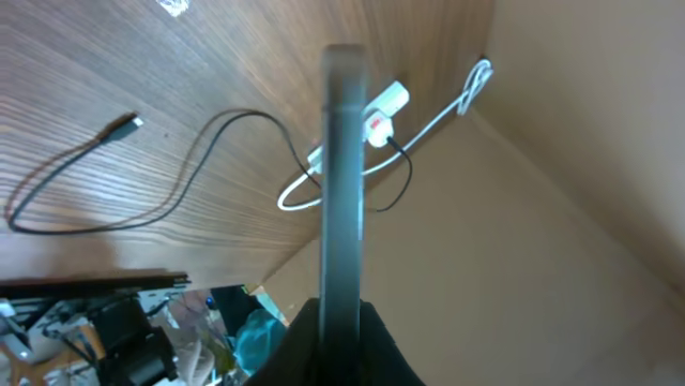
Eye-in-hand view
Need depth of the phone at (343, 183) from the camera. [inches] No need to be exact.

3 in.

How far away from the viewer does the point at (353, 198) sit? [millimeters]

68 mm.

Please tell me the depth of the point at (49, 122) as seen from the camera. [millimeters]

272 mm.

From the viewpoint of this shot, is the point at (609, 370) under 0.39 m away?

No.

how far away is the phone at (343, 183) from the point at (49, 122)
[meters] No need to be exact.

0.31 m.

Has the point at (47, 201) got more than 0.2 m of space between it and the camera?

Yes.

